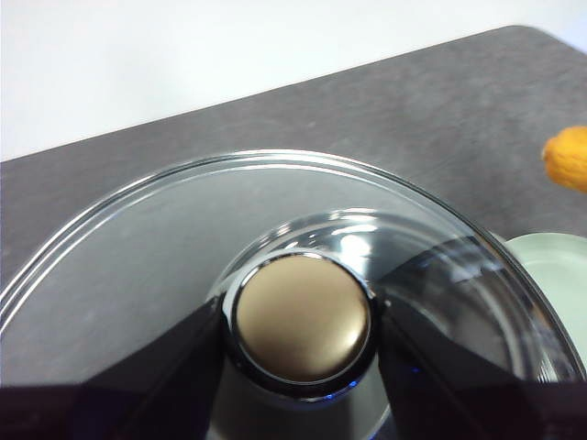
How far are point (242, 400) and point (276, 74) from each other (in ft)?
2.337

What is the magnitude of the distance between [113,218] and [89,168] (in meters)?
0.535

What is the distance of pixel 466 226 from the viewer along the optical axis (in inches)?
7.18

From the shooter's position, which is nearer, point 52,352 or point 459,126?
point 52,352

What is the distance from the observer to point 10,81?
0.582 meters

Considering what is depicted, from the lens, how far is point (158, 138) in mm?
695

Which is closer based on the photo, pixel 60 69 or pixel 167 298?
pixel 167 298

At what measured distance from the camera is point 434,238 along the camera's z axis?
0.594 ft

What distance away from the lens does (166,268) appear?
181 millimetres

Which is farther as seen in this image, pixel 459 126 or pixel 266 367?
pixel 459 126

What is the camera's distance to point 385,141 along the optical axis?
26.25 inches

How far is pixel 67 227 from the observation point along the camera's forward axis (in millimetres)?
172

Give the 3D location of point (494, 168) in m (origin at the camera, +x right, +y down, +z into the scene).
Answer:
(0.284, -0.077, 0.612)

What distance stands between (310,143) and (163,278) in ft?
1.700

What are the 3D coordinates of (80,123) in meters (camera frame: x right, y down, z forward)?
(-0.348, -0.154, 0.663)

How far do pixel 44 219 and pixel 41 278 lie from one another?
478 millimetres

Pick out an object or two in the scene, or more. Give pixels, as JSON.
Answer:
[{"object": "corn", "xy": [569, 159]}]

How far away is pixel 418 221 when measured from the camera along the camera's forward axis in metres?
0.184
